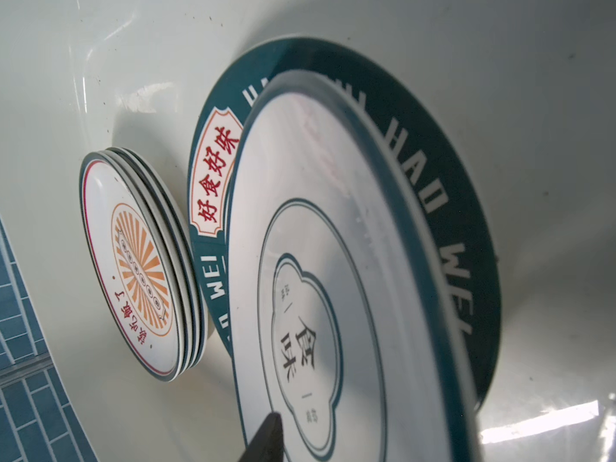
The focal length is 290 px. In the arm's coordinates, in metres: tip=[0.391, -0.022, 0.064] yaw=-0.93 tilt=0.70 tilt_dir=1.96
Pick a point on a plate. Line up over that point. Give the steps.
Plate: pixel (332, 337)
Where the gripper would land: (398, 354)
Gap right in the image ≈ -0.018 m
Gap up in the image ≈ 0.013 m
Image right, in the arm's axes = (cos(yaw), sin(yaw)) = (cos(-0.93), sin(-0.93)) = (0.598, -0.802)
Image up, in the arm's axes = (-sin(yaw), cos(yaw)) = (0.802, 0.598)
Move = gap right * image right + gap up * image up = -0.018 * (0.598, -0.802) + 0.013 * (0.802, 0.598) = (0.000, 0.022) m
Goal = tip + move = (0.391, -0.022) + (0.000, 0.022) = (0.391, 0.000) m
Length of the move = sqrt(0.000^2 + 0.022^2) = 0.022 m
Lined up before the move (within 0.02 m)? 0.022 >= 0.02, so no
